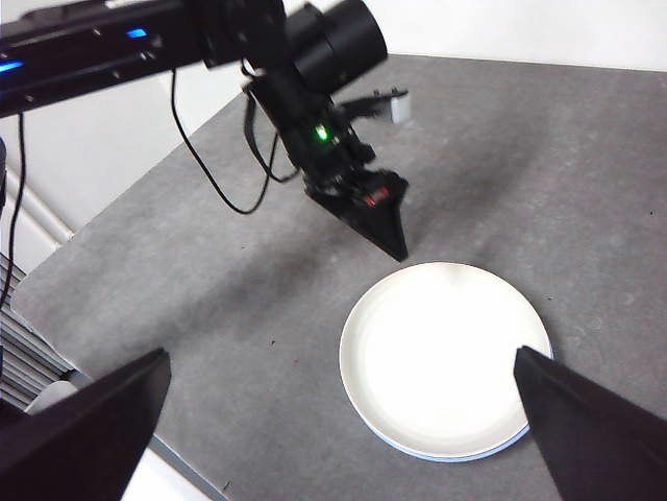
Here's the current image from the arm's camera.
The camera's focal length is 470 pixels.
[request] Is the white plate at (431,338) still farther away than 200 mm along the line the tool tip is pointing?
[reply] Yep.
[request] is the white plate at (431,338) left of the jaws
[reply] Nope.
